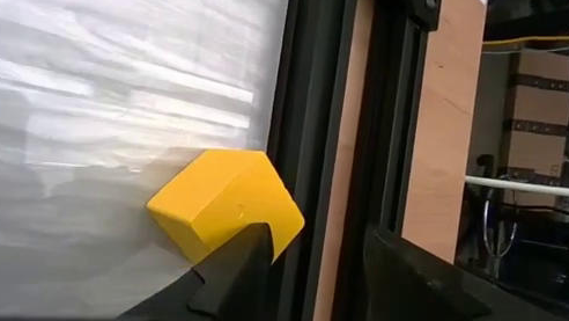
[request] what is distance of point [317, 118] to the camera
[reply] 143 millimeters
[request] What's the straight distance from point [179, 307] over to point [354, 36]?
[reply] 131 millimeters
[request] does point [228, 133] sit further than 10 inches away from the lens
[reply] no
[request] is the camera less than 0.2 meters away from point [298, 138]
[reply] yes
